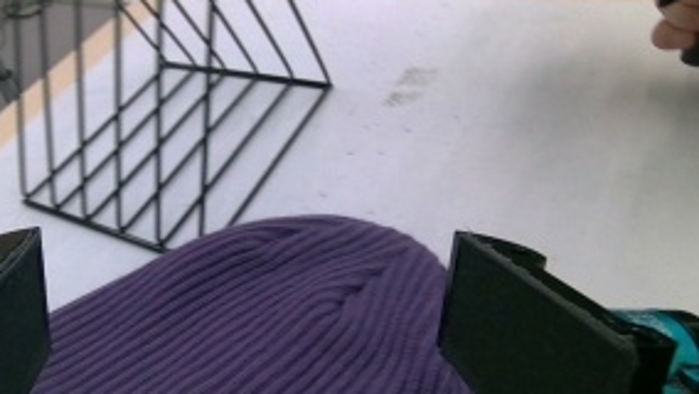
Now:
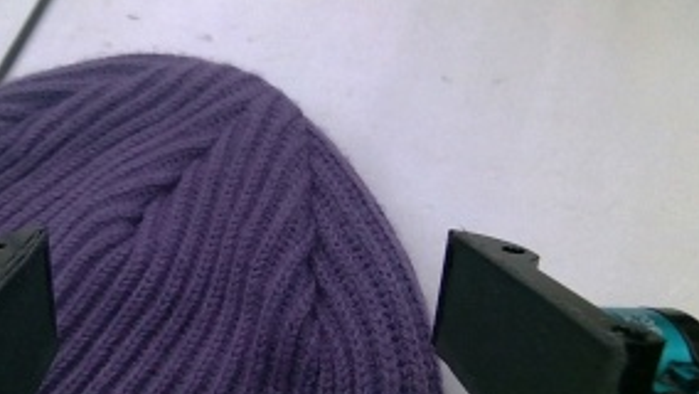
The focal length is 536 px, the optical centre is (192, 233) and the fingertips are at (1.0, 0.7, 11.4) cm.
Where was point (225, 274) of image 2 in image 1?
[393, 337]
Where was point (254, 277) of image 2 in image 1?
[412, 339]
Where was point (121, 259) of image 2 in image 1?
[331, 323]
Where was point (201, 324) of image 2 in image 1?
[377, 363]
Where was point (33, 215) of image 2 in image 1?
[274, 294]
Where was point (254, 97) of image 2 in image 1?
[410, 246]
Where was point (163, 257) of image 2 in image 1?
[356, 326]
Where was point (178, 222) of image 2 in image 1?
[365, 308]
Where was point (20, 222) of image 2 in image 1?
[265, 297]
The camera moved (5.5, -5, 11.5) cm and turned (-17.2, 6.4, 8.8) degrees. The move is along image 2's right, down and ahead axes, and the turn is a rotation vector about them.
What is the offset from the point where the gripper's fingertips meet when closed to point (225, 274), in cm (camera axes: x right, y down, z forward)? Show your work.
Same point in image 1: (393, 337)
Lens distortion: small
Corrected for the turn = (393, 337) rotated by (17.2, -6.4, -8.8) degrees = (327, 148)
Disparity in y = 148 - 274 = -126 px
Pixels from centre = 148 - 233 = -85 px
Depth = (focal length * move down - pixels from centre * move ahead) / disparity = (536 * (-5) - (-85) * 11.5) / (-126) = (-2680 - (-977.5)) / (-126) = -1702.5 / (-126) = 13.5 cm
Right of the camera = (x - centre x) * depth / focal length = (225 - 192) * 13.5 / 536 = 0.8 cm
Down from the camera = (y - centre y) * depth / focal length = (274 - 233) * 13.5 / 536 = 1.0 cm
Offset = (right, down, depth) - fingertips = (0.8, 1.0, 13.5) - (1.0, 0.7, 11.4) = (-0.2, 0.3, 2.1) cm
If I closed now, would that point be between the fingertips? no
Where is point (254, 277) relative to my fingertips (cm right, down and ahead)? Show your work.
Same point in image 1: (412, 339)
Lens distortion: small
Corrected for the turn = (412, 339) rotated by (17.2, -6.4, -8.8) degrees = (345, 147)
Disparity in y = 147 - 277 = -130 px
Pixels from centre = 147 - 233 = -86 px
Depth = (focal length * move down - pixels from centre * move ahead) / disparity = (536 * (-5) - (-86) * 11.5) / (-130) = (-2680 - (-989)) / (-130) = -1691 / (-130) = 13.0 cm
Right of the camera = (x - centre x) * depth / focal length = (254 - 192) * 13.0 / 536 = 1.5 cm
Down from the camera = (y - centre y) * depth / focal length = (277 - 233) * 13.0 / 536 = 1.1 cm
Offset = (right, down, depth) - fingertips = (1.5, 1.1, 13.0) - (1.0, 0.7, 11.4) = (0.5, 0.4, 1.6) cm
If I closed now, would that point be between the fingertips? maybe
